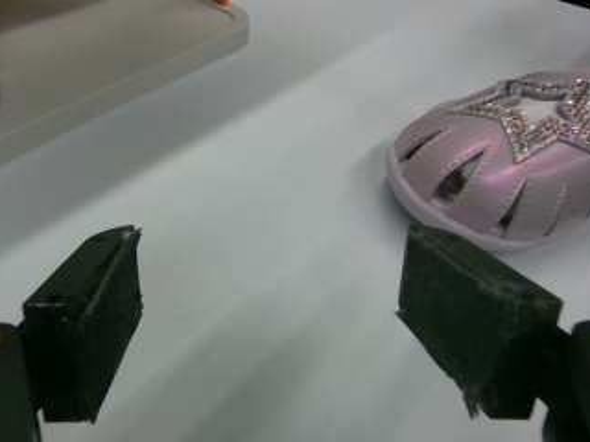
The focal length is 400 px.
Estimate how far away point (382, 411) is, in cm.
12.2
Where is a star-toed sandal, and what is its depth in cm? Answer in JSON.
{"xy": [513, 157], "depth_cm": 13.3}
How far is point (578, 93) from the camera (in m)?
0.14
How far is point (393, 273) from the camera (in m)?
0.15
